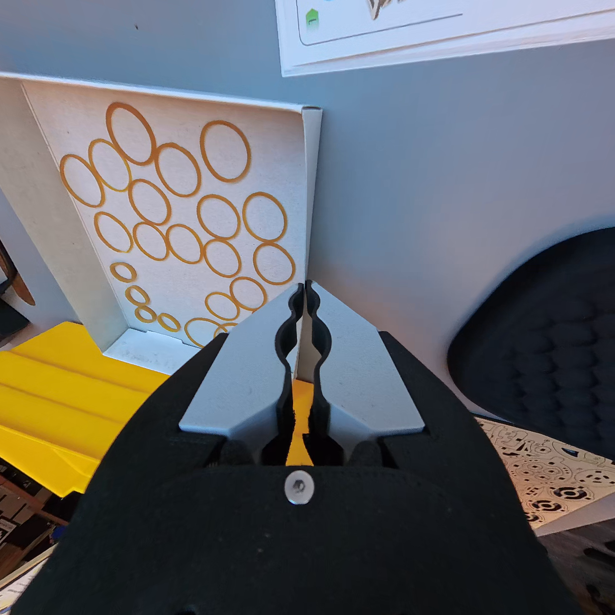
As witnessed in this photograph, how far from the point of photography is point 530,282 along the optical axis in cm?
12.2

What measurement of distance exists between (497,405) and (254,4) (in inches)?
9.27

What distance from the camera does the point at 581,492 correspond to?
21.3 cm

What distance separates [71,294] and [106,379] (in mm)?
69

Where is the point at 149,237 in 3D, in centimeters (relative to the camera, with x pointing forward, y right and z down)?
(17.7, -10.9, -4.8)

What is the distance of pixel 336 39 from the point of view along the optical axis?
0.321 feet

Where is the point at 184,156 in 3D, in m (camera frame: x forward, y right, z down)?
(0.140, -0.066, -0.082)

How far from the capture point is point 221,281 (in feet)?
0.604

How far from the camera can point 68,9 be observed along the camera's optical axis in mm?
115

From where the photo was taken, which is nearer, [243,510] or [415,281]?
[243,510]

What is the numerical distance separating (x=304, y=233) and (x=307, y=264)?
1.9cm

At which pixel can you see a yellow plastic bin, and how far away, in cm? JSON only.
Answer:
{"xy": [66, 399], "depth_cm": 18.8}

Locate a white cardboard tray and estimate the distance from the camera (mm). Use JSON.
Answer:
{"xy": [307, 199], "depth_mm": 125}

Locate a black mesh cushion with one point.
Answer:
(549, 349)

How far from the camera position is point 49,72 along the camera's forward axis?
133 mm

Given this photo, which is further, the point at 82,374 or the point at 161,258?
the point at 82,374

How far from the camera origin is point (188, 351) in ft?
0.738

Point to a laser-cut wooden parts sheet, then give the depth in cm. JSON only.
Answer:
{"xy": [549, 472], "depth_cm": 20.9}

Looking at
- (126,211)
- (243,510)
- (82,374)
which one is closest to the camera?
(243,510)

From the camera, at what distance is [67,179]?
0.165 m

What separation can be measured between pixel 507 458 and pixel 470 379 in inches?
4.64
